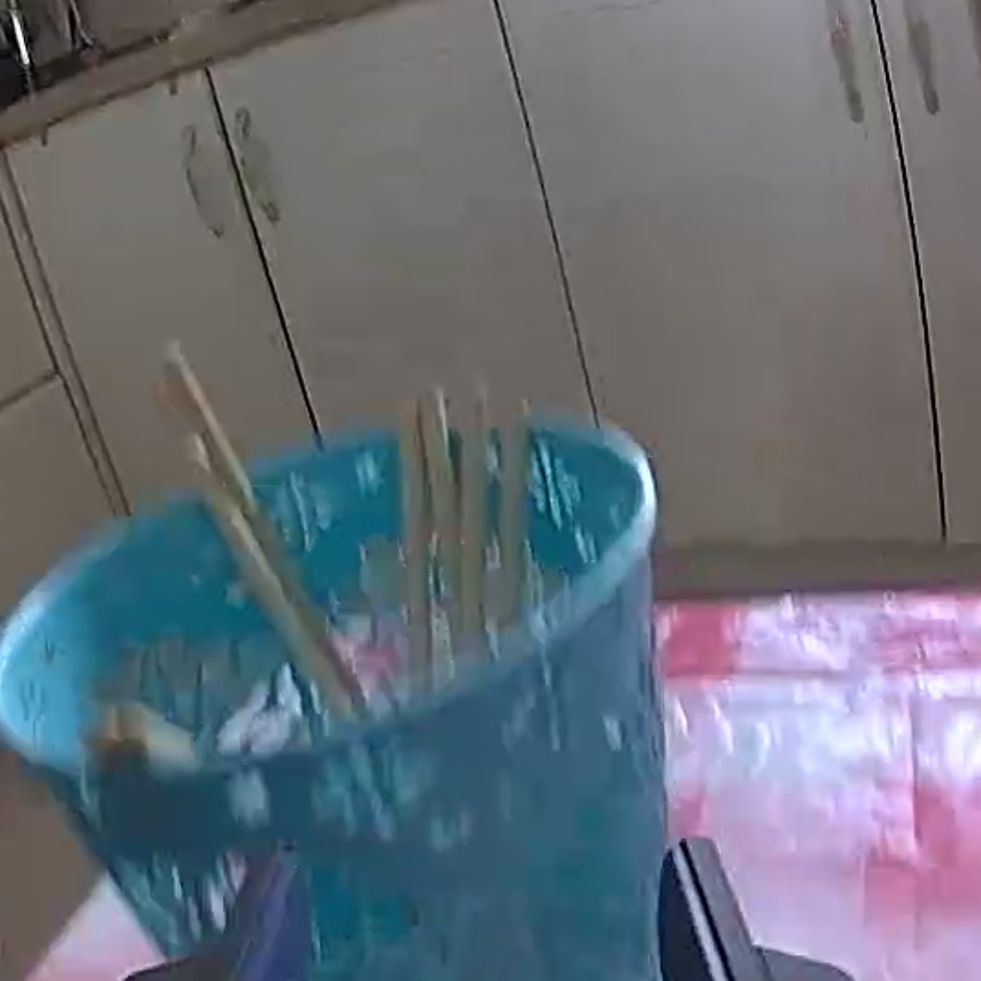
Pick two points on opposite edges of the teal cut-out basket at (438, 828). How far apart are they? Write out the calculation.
True span ≈ 10.5 cm
Opposite edges: (87, 842), (665, 819)
Span in pixels = √((665 − 87)² + (842 − 819)²) = 578 px
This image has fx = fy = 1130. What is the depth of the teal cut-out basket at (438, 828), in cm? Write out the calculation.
Distance = focal length × true span / span in pixels = 1130 × 10.5 / 578 = 20.5 cm
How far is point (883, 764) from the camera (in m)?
0.354
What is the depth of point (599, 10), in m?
0.995
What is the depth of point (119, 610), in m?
0.239
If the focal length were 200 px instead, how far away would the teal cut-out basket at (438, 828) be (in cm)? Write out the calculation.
Distance = focal length × true span / span in pixels = 200 × 10.5 / 578 = 3.6 cm
